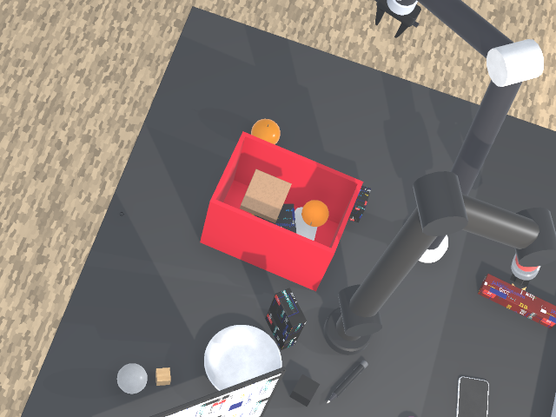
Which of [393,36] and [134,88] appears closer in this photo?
[134,88]

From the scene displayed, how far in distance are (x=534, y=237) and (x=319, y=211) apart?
0.601m

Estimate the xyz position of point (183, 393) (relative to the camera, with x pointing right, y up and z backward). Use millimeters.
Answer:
(-212, -416, -2711)

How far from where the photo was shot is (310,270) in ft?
9.157

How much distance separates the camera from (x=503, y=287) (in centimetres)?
291.5

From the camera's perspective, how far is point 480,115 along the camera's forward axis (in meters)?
2.467

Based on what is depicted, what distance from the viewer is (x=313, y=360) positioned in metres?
2.795

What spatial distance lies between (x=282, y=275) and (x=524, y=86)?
5.217ft

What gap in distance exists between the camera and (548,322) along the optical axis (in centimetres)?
290.6

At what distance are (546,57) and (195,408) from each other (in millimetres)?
2405

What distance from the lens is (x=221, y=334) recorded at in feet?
9.048

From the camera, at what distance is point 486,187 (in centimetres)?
307.6

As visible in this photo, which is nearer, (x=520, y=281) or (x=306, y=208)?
(x=520, y=281)

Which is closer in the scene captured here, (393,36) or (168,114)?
(168,114)

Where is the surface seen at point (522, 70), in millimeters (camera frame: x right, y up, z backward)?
(467, 263, -2308)

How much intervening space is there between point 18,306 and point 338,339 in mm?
1119

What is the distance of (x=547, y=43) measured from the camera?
419.8 centimetres
